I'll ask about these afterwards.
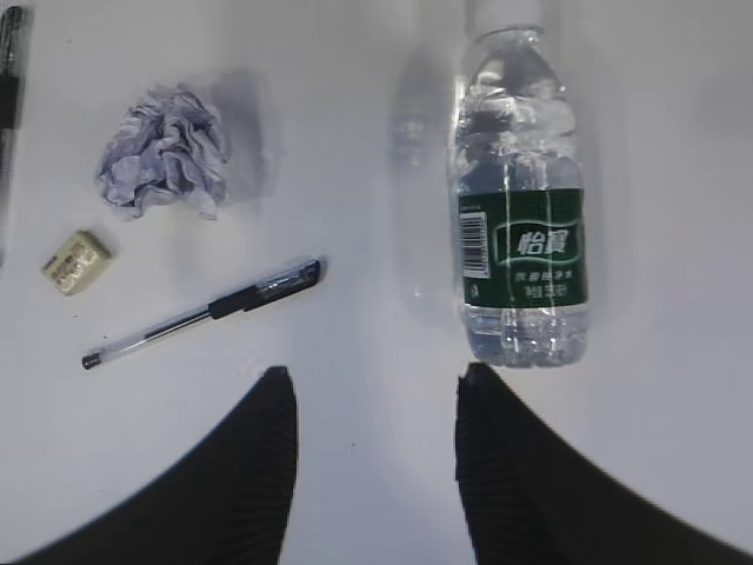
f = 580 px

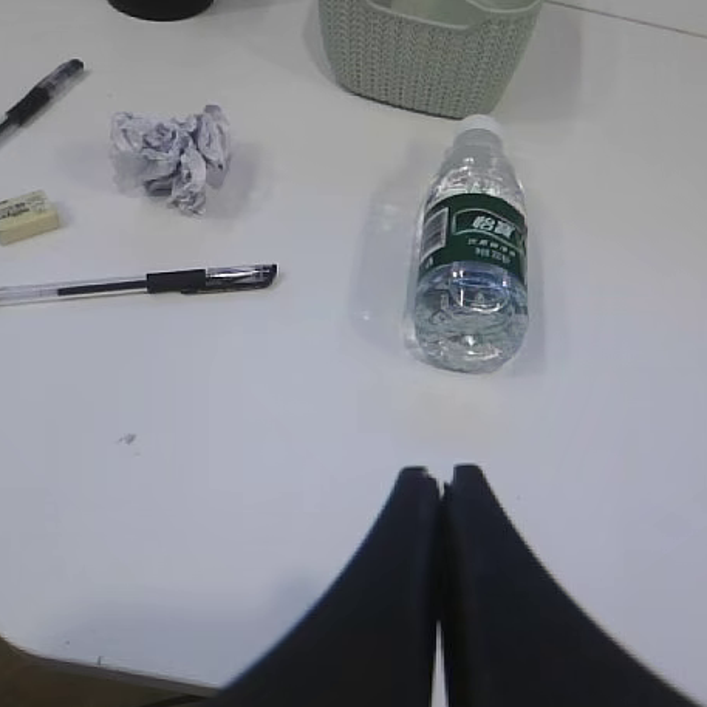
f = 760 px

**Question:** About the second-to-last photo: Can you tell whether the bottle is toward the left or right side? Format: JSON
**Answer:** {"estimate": "right"}

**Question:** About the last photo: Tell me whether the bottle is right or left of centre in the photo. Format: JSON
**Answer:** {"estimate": "right"}

